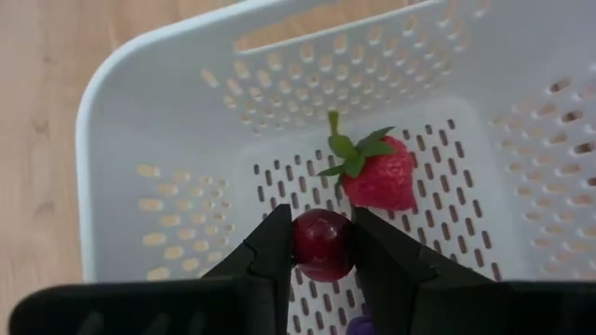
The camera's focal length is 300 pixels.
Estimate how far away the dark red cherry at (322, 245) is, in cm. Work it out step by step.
Actual size ≈ 2.2 cm
Opposite edges: (322, 209), (322, 281)
Size in the image = 281 − 209 = 72 px
Depth = focal length × actual size ÷ size in the image = 300 × 2.2 ÷ 72 = 9.2 cm
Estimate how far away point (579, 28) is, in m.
0.08
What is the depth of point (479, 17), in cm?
8.4
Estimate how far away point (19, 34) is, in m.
0.18
